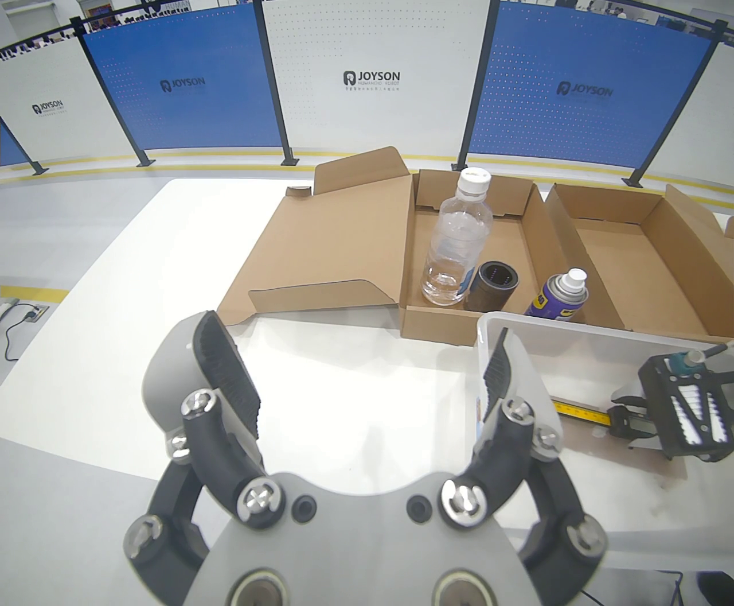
Point (359, 108) is how far from the camera?
a) 29.1 feet
b) 14.0 feet
c) 6.8 feet
d) 60.4 feet
=> c) 6.8 feet
Is point (308, 101) farther from the camera than point (352, 241)?
a) No
b) Yes
=> b) Yes
What distance separates point (167, 119) from the camera?
a) 3.9 feet
b) 7.5 feet
=> b) 7.5 feet
So how far away from us is point (100, 185) in this picture?
a) 7.9 feet
b) 16.3 feet
=> a) 7.9 feet
Point (167, 128) — depth?
a) 4.8 feet
b) 12.4 feet
c) 7.7 feet
d) 3.0 feet
=> c) 7.7 feet
